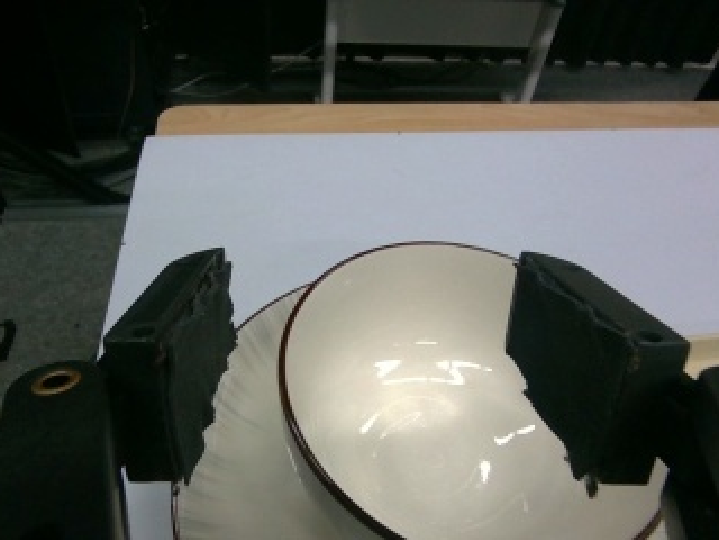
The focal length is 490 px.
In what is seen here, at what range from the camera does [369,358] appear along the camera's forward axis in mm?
215

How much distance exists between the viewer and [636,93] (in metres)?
2.134

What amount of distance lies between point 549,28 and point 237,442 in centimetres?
181.5

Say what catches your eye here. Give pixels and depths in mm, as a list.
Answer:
- bowl (446, 394): 214 mm
- ribbed plate (243, 473): 174 mm

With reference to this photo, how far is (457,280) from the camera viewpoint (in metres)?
0.197

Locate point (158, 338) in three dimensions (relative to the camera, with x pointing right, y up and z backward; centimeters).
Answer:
(-2.9, -1.0, -6.8)

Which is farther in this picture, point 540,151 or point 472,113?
point 472,113

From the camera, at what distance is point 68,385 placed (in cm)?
6.4

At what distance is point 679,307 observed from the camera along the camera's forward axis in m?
0.275

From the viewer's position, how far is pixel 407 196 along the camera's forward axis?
0.324m

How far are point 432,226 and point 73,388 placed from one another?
0.259m

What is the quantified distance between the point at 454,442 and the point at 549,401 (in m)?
0.120

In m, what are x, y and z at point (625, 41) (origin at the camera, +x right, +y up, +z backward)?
(1.159, 0.997, -2.196)

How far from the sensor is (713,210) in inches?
13.84

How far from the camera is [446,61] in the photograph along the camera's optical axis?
2.125m

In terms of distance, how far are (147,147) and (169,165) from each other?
1.25 inches

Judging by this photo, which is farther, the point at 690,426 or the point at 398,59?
the point at 398,59

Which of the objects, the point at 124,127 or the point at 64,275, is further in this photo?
the point at 124,127
